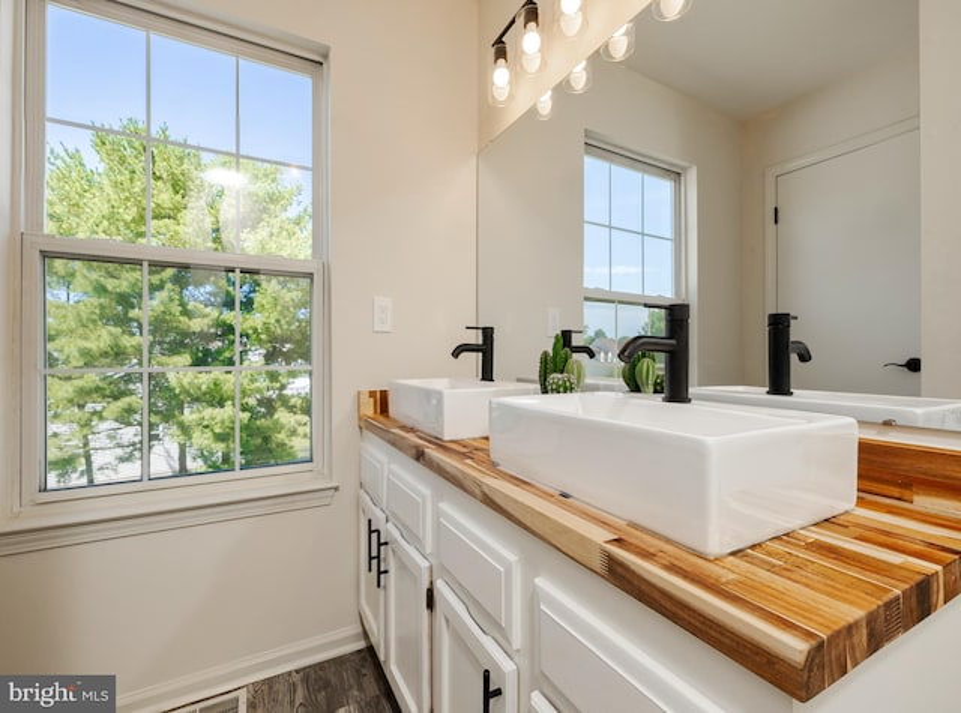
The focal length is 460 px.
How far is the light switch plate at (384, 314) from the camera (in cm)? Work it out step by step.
Opposite edges: (383, 296), (382, 332)
Actual size ≈ 13.6 cm
Size in pixels = √((383 - 382)² + (332 - 296)²) = 36 px
Depth = focal length · actual size / size in pixels = 460 · 13.6 / 36 = 173.8 cm
